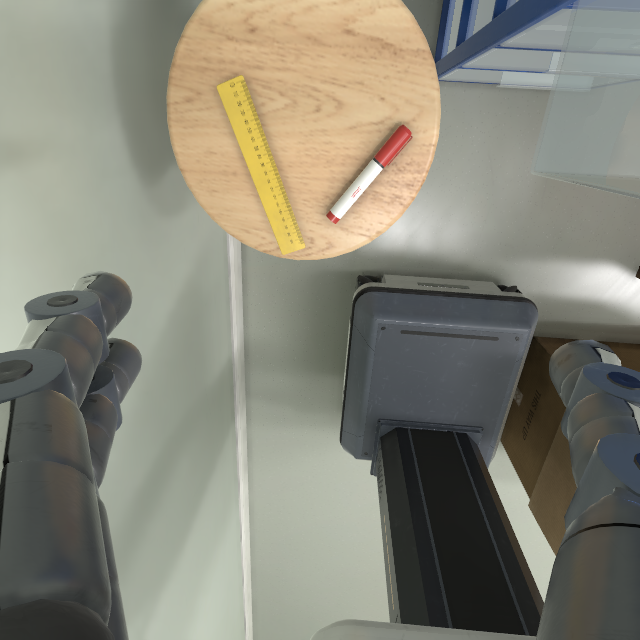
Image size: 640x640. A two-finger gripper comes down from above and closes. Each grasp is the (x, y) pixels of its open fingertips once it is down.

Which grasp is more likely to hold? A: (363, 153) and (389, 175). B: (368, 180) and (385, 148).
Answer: A

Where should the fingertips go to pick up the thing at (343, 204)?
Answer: [[354, 165], [377, 186]]

